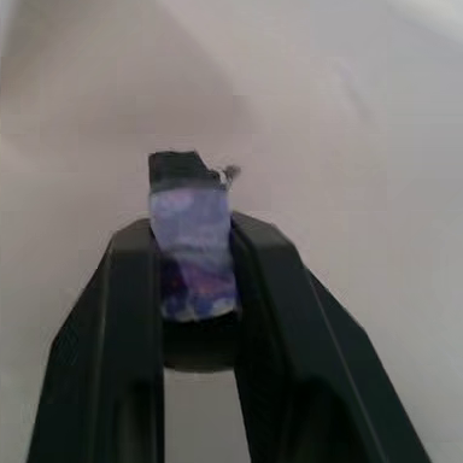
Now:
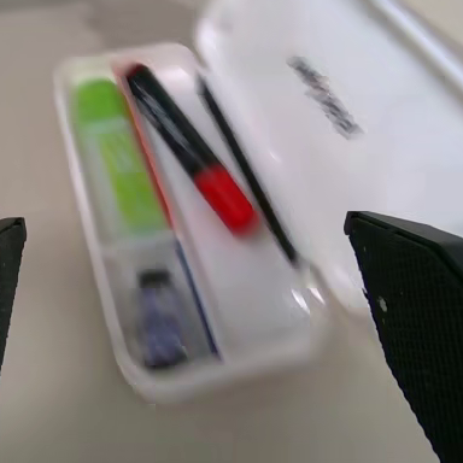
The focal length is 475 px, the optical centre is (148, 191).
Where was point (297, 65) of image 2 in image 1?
out of view
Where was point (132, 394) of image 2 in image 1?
out of view
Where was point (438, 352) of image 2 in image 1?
on the gripper
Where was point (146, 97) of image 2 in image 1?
out of view
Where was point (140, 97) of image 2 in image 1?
out of view
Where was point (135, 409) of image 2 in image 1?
out of view
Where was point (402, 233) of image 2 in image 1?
on the gripper
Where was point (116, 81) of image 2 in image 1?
out of view
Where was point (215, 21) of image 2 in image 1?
out of view
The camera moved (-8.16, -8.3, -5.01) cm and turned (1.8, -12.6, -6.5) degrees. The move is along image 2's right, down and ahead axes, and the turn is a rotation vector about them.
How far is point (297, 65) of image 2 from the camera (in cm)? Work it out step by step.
Match in image 1: out of view, so can't triangulate
Depth by eye ≈ 24.9 cm
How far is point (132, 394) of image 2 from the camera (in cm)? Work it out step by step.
Match in image 1: out of view, so can't triangulate
Depth by eye ≈ 19.6 cm
